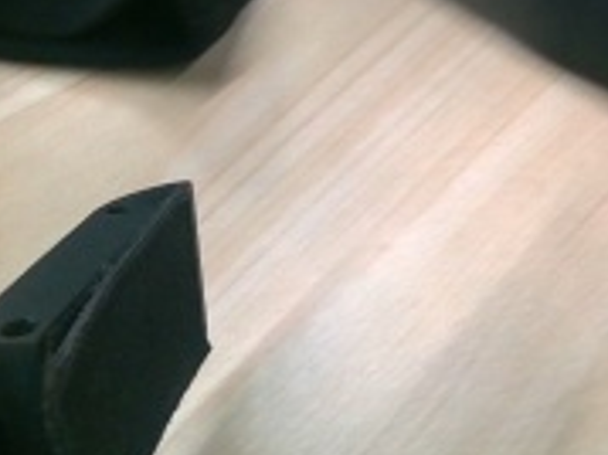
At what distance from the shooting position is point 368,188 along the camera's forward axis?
14.5 centimetres

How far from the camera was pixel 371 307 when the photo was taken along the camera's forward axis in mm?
133

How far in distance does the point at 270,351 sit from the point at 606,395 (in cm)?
5.8

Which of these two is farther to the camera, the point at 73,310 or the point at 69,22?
the point at 69,22

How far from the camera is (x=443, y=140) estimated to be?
15.0cm

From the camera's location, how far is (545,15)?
0.520ft

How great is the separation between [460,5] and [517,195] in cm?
5.3

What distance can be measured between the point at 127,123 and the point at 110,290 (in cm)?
8.4

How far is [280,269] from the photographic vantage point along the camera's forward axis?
0.138 meters

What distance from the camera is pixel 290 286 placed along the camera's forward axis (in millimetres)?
136

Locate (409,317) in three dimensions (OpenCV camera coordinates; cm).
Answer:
(1.9, 1.6, 13.2)

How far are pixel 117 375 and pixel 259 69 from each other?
3.76 inches

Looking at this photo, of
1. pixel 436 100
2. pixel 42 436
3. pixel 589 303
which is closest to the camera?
pixel 42 436

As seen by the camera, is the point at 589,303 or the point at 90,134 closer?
the point at 589,303

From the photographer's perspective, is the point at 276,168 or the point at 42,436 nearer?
the point at 42,436

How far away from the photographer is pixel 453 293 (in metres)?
0.133

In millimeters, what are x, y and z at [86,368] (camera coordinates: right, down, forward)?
(-20, 13, 73)

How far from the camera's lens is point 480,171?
146mm

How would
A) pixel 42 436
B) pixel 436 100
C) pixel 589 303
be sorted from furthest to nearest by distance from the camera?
1. pixel 436 100
2. pixel 589 303
3. pixel 42 436

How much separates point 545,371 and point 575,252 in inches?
0.98

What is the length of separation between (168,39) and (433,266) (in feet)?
0.234

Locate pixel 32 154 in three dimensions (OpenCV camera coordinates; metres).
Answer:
(-0.053, -0.015, 0.153)

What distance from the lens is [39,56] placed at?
164mm
